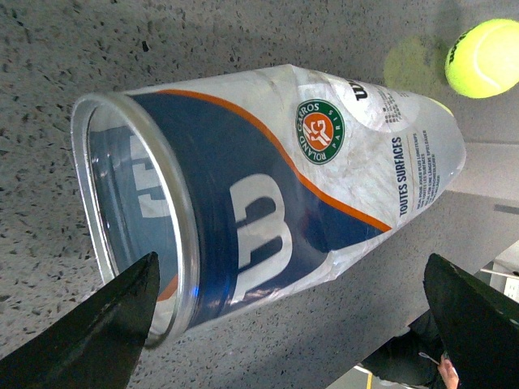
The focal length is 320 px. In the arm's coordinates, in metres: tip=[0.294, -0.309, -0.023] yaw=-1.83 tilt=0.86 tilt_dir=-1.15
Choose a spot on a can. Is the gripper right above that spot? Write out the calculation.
Can: pixel (262, 178)
Spot straight below the gripper: (271, 263)
Gap right in the picture ≈ -0.005 m
Gap up in the picture ≈ 0.028 m
Picture right, in the arm's axes = (cos(yaw), sin(yaw)) = (cos(-1.83), sin(-1.83)) = (-0.256, -0.967)
Picture up, in the arm's axes = (-sin(yaw), cos(yaw)) = (0.967, -0.256)
Move = gap right × picture right + gap up × picture up = -0.005 × (-0.256, -0.967) + 0.028 × (0.967, -0.256) = (0.028, -0.002) m
Goal = tip + move = (0.294, -0.309) + (0.028, -0.002) = (0.322, -0.311) m
Length of the move = √(0.028² + (-0.002)²) = 0.028 m
Lined up (within 0.02 m)? 0.028 ≥ 0.02, so no
